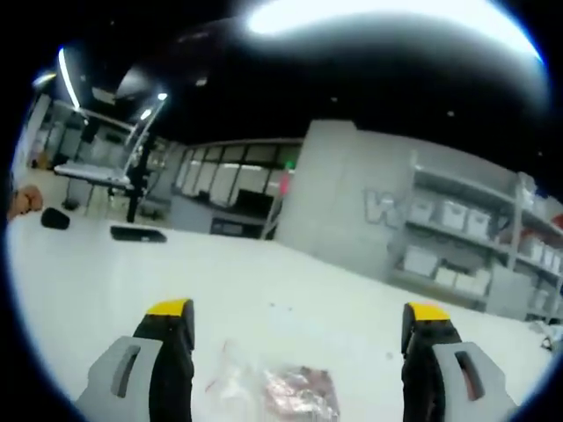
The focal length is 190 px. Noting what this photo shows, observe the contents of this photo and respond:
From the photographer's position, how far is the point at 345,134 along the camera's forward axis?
3.046 meters

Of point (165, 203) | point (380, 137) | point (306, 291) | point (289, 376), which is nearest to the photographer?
point (289, 376)

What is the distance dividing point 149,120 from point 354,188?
2.925m

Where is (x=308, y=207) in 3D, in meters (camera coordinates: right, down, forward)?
(0.267, -0.180, 3.099)

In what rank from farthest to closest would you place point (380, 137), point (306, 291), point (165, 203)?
point (380, 137) → point (165, 203) → point (306, 291)

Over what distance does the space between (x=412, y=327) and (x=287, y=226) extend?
310.0 cm

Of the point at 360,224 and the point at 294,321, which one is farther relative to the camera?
the point at 360,224

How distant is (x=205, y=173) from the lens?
4.862 metres

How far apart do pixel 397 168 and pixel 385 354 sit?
311.9cm

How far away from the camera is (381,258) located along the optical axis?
8.268ft

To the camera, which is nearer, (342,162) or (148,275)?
(148,275)

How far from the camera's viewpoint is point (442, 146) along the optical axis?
230.1 cm

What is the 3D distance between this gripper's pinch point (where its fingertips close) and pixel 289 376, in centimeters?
12.7

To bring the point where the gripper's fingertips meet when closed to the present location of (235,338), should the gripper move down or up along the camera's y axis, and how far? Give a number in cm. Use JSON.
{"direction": "down", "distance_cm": 10.2}

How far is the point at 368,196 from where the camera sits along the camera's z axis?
9.208 ft

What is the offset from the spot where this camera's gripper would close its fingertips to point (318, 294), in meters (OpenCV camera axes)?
(0.055, 0.142, 0.322)

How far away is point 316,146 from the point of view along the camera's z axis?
127.11 inches

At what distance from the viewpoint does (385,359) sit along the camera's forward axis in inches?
7.98

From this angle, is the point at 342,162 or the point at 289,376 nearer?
the point at 289,376

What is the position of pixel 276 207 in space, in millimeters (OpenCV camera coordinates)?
(-269, -185, 3183)

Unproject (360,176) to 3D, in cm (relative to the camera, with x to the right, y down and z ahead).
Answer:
(112.7, -69.0, 289.3)

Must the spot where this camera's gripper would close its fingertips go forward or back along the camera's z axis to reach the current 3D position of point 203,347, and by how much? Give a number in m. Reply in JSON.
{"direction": "forward", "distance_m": 0.028}

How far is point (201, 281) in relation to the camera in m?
0.315

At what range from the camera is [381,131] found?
110.66 inches

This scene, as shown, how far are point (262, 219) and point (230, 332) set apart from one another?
2777 millimetres

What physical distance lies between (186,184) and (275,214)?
365.7 centimetres

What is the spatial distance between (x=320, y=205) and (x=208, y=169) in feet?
11.782
